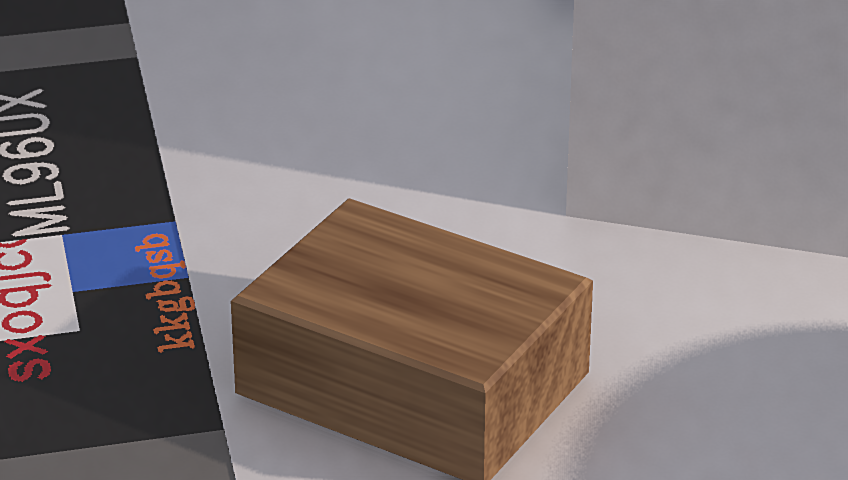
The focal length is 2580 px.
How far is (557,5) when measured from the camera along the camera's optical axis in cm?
67.3

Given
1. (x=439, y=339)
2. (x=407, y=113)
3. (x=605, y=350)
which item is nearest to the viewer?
(x=439, y=339)

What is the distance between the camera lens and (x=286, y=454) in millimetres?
518

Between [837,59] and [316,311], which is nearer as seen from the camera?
[316,311]

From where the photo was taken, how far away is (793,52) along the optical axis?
21.73 inches

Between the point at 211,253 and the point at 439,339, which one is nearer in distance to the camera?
the point at 439,339

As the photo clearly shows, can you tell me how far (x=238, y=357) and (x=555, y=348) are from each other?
0.065 meters

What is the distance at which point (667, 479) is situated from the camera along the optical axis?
51.2 centimetres

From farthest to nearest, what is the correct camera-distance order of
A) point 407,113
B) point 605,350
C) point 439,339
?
point 407,113 > point 605,350 > point 439,339

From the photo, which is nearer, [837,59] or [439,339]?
[439,339]

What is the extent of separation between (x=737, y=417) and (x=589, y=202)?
0.078 meters

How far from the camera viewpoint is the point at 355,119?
62.6 centimetres

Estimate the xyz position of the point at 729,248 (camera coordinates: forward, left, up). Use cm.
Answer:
(58.0, -6.9, -0.2)

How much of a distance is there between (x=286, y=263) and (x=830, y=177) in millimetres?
125

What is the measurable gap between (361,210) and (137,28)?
14.0cm

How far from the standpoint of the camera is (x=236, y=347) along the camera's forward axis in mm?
526

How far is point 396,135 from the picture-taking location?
61.9cm

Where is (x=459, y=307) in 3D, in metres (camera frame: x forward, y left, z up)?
(0.516, -0.007, -0.014)

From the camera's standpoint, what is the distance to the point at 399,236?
1.764 feet

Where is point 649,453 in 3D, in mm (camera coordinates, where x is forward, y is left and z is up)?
(519, -45, -43)

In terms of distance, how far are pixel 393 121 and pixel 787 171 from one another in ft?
0.344

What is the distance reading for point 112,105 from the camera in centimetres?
63.2

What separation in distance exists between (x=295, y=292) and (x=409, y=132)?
109 millimetres
